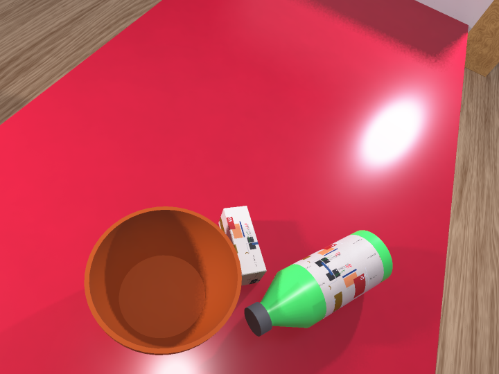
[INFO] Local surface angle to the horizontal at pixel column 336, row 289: 30 deg
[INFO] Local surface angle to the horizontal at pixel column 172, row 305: 0 deg
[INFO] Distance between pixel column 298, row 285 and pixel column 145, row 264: 6.4 in
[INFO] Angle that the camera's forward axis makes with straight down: 37 deg
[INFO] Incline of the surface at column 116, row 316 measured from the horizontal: 60 deg
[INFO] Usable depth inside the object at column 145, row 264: 2.4 in
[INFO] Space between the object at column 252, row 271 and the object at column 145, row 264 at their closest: 0.6 in
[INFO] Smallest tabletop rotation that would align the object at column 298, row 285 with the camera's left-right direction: 31 deg
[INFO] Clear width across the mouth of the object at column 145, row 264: 5.2 in
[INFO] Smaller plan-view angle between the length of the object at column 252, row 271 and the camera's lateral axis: 74 deg
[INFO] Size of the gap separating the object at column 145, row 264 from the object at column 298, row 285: 0.8 in
